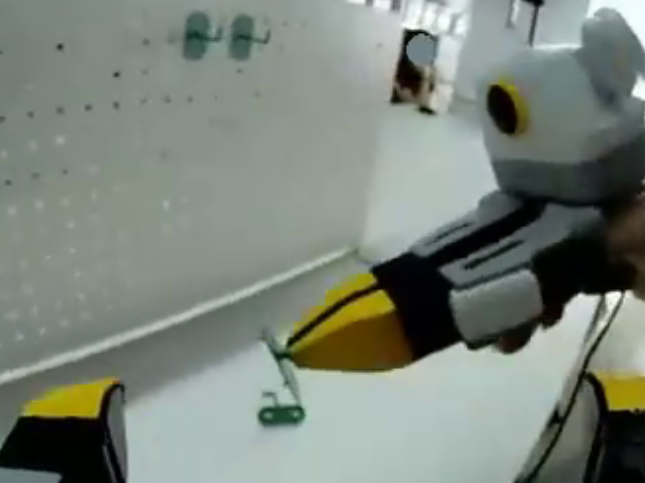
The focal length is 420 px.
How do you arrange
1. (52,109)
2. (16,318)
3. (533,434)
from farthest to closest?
(533,434) → (16,318) → (52,109)

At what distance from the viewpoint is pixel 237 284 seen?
523 mm

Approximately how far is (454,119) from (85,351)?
6.250ft

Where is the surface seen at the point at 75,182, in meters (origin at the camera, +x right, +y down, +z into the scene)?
(-0.214, -0.044, 0.316)

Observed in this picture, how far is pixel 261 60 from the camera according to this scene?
398 mm

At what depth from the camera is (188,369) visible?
0.413 m

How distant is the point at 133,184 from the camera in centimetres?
35.9

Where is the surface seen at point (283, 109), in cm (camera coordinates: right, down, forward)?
(-4.5, -14.6, 45.1)

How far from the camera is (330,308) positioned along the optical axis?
17.7 centimetres

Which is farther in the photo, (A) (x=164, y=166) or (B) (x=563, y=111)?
(A) (x=164, y=166)

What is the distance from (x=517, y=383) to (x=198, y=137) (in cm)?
44.9

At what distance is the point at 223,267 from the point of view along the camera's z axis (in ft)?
1.613

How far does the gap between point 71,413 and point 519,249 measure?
154mm

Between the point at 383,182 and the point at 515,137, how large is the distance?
0.837 m

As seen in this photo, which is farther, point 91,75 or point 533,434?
point 533,434

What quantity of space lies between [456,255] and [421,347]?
5.3 cm

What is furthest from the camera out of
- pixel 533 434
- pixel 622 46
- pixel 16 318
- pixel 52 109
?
pixel 533 434

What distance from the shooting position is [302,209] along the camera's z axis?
55.2 cm

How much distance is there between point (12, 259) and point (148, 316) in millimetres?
175

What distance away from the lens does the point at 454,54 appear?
453.0cm

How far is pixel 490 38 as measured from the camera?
4.357 meters

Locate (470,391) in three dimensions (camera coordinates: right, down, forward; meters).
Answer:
(0.163, 0.173, 0.432)

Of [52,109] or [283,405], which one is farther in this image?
[283,405]
